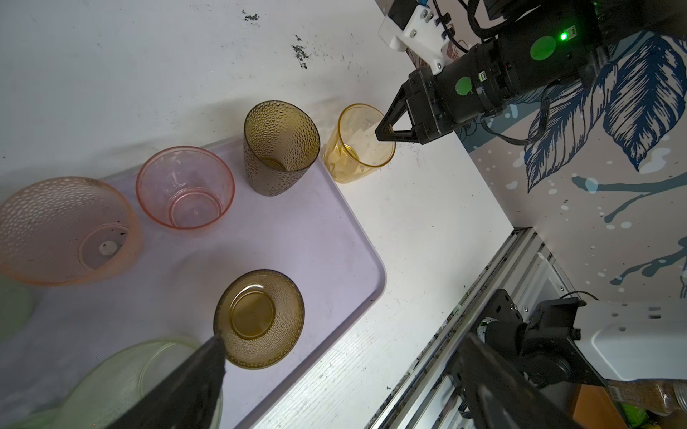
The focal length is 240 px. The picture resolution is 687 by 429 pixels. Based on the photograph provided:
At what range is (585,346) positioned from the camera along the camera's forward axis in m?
0.274

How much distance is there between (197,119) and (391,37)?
0.256 metres

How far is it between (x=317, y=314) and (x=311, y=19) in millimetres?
490

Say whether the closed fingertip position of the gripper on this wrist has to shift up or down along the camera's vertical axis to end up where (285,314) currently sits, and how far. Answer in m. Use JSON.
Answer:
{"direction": "down", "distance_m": 0.054}

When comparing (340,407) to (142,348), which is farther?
(340,407)

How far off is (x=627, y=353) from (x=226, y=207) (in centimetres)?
42.9

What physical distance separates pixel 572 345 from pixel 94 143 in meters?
0.575

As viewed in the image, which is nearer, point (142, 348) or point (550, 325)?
point (142, 348)

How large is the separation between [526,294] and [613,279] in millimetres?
191

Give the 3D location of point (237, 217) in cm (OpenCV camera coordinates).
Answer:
(-12.8, 1.0, 29.6)

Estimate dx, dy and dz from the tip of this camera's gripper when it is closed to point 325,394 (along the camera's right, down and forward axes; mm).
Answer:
(-19, 151, 188)

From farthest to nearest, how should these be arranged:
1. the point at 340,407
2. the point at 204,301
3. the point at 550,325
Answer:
the point at 550,325
the point at 340,407
the point at 204,301

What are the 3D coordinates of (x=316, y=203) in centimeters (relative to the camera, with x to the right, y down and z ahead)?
(-3.8, -0.8, 34.7)

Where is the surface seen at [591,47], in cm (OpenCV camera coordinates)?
(17.7, -10.7, 17.2)

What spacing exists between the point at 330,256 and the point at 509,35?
28.2 cm

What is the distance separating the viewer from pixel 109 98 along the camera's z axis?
27.7 cm

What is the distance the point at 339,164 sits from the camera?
335 mm

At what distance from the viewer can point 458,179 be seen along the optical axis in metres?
0.509

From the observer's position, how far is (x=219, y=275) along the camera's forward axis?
10.61 inches

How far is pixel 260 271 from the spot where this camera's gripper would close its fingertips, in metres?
0.142

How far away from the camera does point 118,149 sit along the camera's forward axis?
0.265m

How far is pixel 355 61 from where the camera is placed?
48.0 cm

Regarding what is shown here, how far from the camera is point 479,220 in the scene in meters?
0.498

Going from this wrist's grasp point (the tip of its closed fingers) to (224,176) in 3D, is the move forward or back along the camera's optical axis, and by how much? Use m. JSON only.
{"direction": "forward", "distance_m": 0.147}

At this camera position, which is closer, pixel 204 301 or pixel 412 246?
pixel 204 301

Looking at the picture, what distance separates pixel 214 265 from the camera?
0.889ft

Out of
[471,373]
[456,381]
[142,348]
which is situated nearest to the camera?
[471,373]
